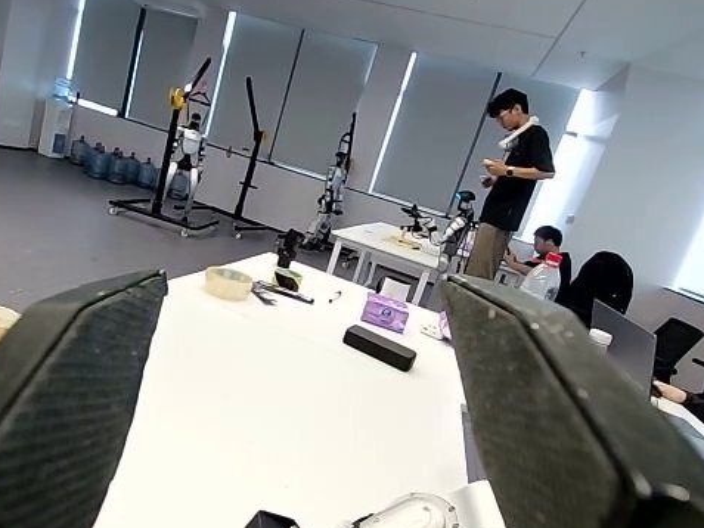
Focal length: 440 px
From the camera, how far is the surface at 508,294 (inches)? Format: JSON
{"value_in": 3.2}
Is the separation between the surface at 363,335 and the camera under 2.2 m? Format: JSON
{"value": true}
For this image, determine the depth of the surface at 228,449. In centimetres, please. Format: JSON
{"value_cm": 54.0}
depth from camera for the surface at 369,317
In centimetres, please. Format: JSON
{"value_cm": 118.0}
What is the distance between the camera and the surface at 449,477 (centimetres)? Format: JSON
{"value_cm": 65.5}
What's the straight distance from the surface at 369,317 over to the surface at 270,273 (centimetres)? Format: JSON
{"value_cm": 34.5}
